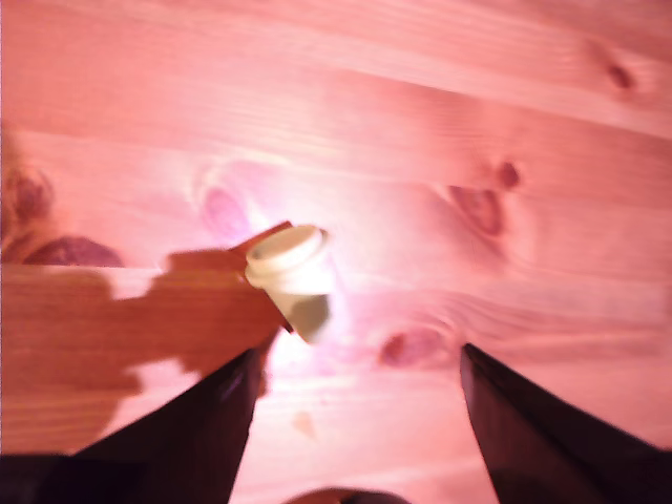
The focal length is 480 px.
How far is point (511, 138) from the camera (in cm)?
25.5
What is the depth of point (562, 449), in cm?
8.0
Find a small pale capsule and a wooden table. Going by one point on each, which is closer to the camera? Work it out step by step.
Small pale capsule: at (293, 277), depth ≈ 17.9 cm
Wooden table: at (420, 125), depth ≈ 23.2 cm
Depths: 17.9 < 23.2
Closer to the camera: small pale capsule
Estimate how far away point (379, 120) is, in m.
0.22
